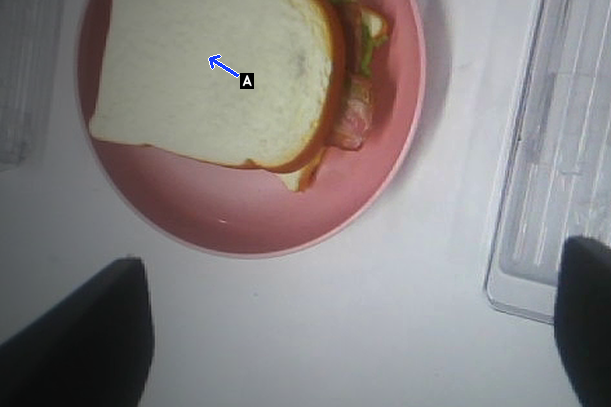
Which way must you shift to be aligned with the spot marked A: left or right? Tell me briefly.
Should be left.
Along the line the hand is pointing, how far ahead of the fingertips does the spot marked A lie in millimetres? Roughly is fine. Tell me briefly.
Around 236 mm forward.
